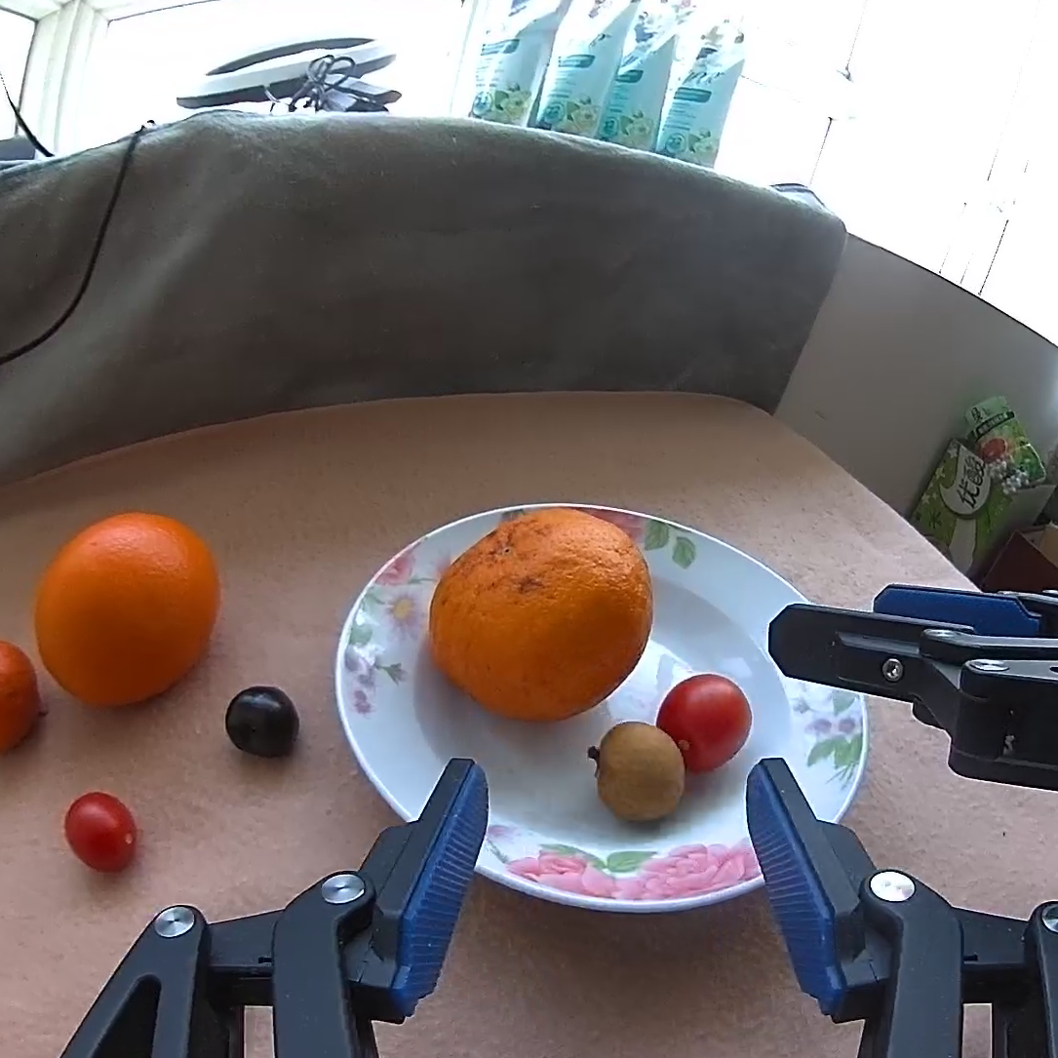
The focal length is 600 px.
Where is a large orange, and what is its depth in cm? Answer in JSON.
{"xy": [128, 596], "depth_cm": 14.3}
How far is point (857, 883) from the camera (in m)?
0.076
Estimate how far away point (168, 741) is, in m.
0.160
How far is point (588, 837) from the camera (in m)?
0.162
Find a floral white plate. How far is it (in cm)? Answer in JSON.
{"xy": [556, 842], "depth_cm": 15.3}
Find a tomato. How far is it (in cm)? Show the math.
Location: (707, 715)
Edges: (682, 682), (732, 756)
Span in pixels = sqrt((732 - 682)**2 + (756 - 682)**2) = 89 px
True span ~ 2.9 cm
Depth = focal length * true span / span in pixels = 600 * 2.9 / 89 = 19.6 cm
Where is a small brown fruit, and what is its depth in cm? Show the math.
Location: (637, 759)
Edges: (626, 722), (652, 820)
Span in pixels = sqrt((652 - 626)**2 + (820 - 722)**2) = 101 px
True span ~ 3.0 cm
Depth = focal length * true span / span in pixels = 600 * 3.0 / 101 = 17.8 cm
